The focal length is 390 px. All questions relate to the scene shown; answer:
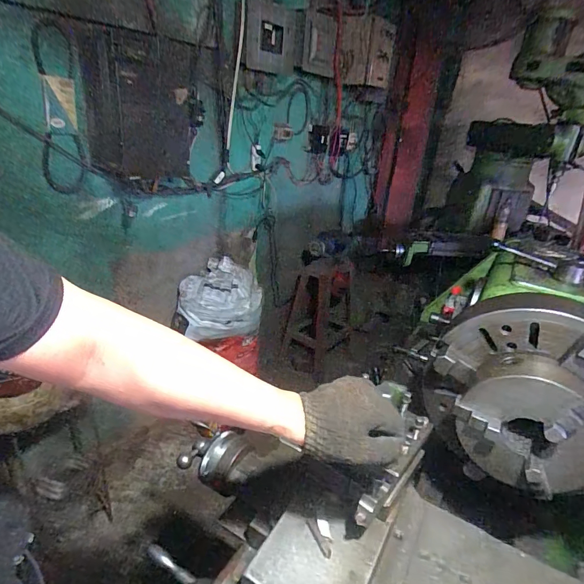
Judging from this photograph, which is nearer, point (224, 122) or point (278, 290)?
point (224, 122)

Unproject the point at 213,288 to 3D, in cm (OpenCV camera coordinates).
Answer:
(-34.8, -1.5, 174.6)

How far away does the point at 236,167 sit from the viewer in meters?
1.85

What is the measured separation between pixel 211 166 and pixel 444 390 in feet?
4.40

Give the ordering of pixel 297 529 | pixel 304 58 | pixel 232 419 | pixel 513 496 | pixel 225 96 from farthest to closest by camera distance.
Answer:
pixel 304 58, pixel 225 96, pixel 513 496, pixel 297 529, pixel 232 419

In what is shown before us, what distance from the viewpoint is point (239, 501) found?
0.71 metres

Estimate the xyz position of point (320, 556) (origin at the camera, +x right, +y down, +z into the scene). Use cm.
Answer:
(3.8, 35.5, 52.6)

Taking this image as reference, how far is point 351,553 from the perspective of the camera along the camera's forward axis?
535 millimetres

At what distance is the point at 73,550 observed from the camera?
1.41 metres

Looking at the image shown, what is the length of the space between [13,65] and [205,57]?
66.6cm

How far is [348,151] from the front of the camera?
2703mm

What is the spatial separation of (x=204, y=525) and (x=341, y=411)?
1.42 m

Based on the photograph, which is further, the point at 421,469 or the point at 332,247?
the point at 332,247

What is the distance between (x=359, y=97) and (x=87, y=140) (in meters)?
1.93

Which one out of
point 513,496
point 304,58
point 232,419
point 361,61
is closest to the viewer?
point 232,419

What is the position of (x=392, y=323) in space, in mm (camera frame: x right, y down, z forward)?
(710, 220, 2770)

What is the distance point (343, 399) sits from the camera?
1.584ft

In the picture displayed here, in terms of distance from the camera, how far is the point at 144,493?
1690 millimetres

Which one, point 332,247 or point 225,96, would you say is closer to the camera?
point 225,96

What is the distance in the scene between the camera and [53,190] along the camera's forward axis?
1.29 metres

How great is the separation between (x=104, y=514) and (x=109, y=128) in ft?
4.70

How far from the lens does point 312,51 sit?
76.80 inches

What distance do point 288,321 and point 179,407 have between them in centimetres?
219.5
